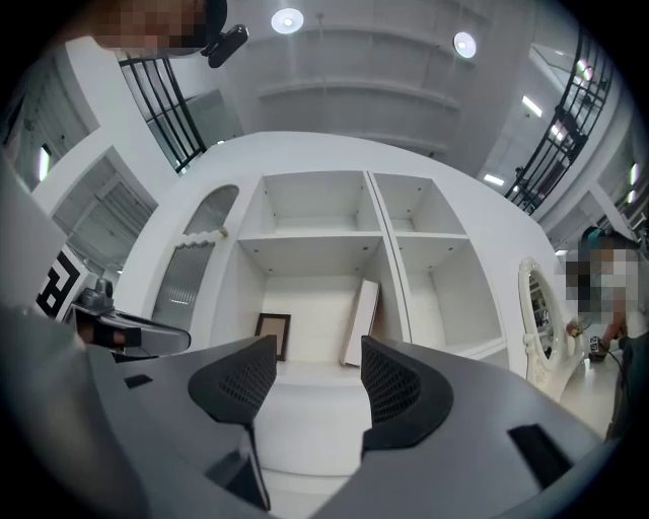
[request] Could you estimate how far the spot at (331, 165) is from the camera? Answer in mm.
[reply] 1008 mm
[request] Could you estimate how far the spot at (272, 224) is from the camera? Answer in mm.
[reply] 653 mm
[request] Could you estimate how far the spot at (406, 280) is from the camera? Answer in mm.
[reply] 310 mm
[request] Could you estimate how far the spot at (366, 121) is from the camera? Answer in mm.
[reply] 2342 mm
